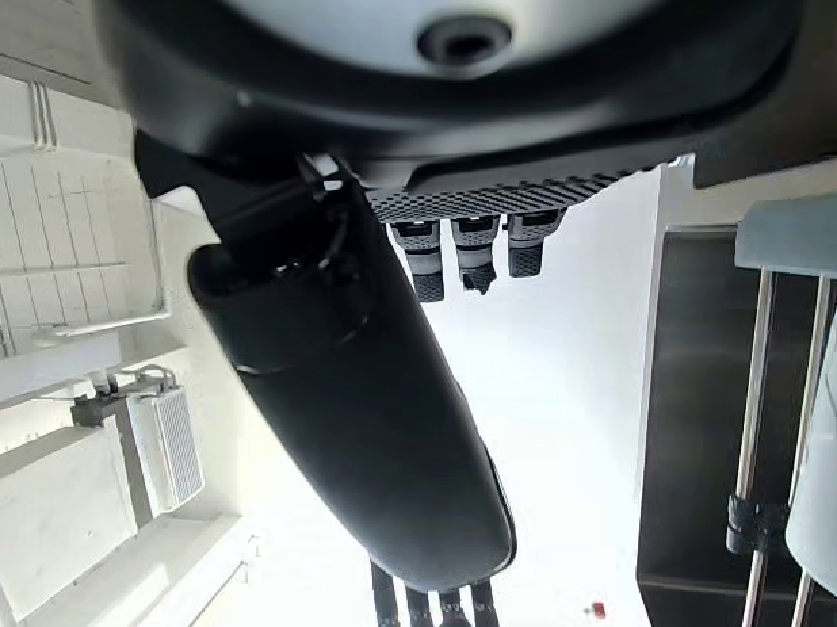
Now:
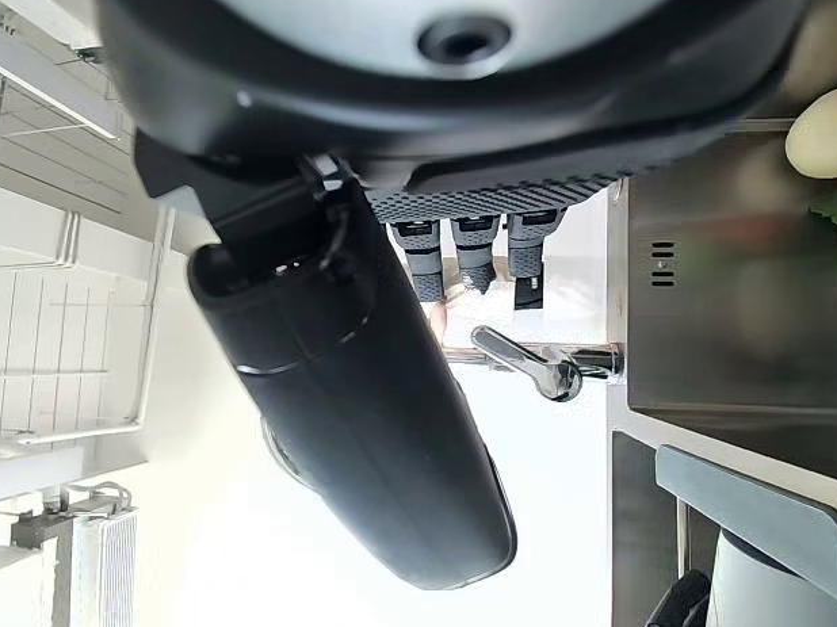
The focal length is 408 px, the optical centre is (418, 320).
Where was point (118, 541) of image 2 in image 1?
[172, 414]
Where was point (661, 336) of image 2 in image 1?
hidden
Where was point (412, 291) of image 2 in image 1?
on the gripper
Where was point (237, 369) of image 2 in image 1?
on the gripper
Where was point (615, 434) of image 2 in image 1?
[676, 238]
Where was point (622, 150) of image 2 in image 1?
on the gripper
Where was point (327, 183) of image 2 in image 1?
on the gripper
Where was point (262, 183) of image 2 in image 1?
on the gripper
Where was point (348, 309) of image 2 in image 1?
on the gripper
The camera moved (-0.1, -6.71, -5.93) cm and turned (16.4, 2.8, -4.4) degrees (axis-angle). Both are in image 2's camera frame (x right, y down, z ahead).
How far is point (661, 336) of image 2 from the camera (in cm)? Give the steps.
In image 1: hidden, so can't triangulate
Estimated depth ≈ 37.3 cm
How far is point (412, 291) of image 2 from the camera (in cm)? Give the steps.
In image 1: it moves with the camera, so can't triangulate
Estimated depth ≈ 6.7 cm
